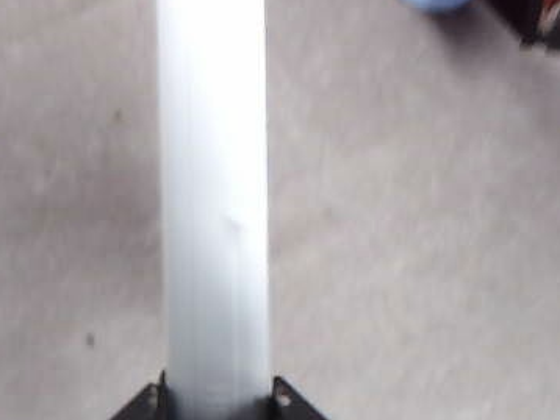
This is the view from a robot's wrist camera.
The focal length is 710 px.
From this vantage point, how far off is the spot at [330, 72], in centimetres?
40 centimetres
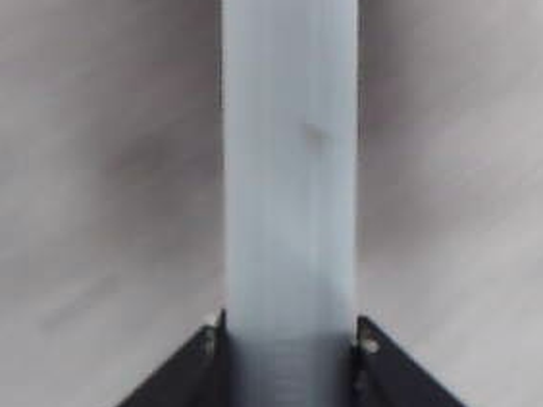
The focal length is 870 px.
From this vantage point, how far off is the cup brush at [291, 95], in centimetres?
11 centimetres
